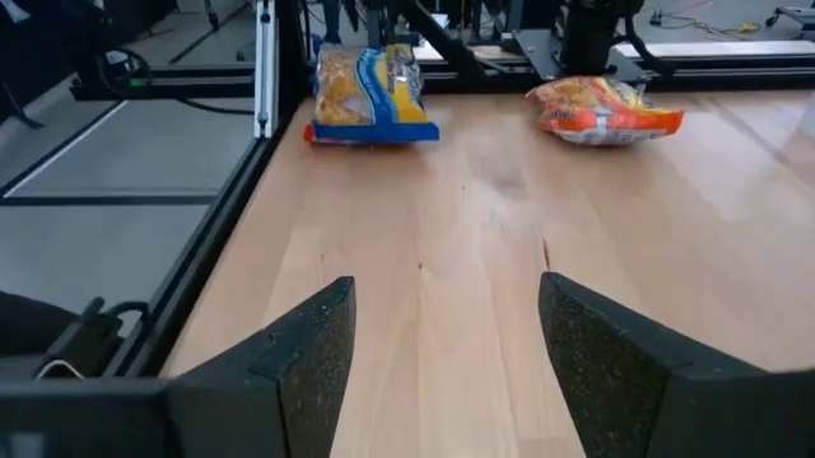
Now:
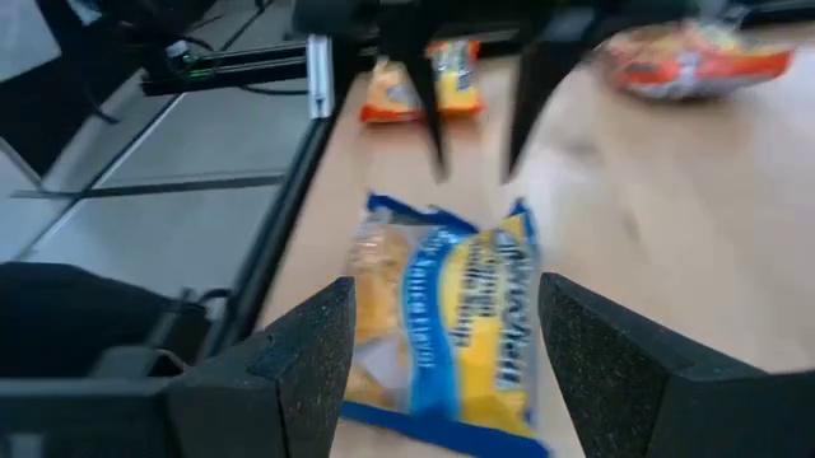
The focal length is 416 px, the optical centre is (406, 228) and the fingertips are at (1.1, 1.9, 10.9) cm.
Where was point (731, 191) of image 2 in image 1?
[633, 231]
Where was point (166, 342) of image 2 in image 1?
[67, 354]
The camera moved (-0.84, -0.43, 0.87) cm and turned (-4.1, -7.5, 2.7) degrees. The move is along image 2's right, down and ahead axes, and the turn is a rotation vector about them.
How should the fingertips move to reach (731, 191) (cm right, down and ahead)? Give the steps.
Match in image 1: (633, 231)
Lens distortion: small, but there's too little parallax to triangulate reliably
Depth ≈ 27.1 cm
Right of the camera ≈ 21.5 cm
Down from the camera ≈ -2.5 cm
Offset = (right, down, depth) - fingertips = (21.5, -2.5, 27.1) - (1.1, 1.9, 10.9) = (20.4, -4.4, 16.2) cm
If I closed now, would that point be between the fingertips? no
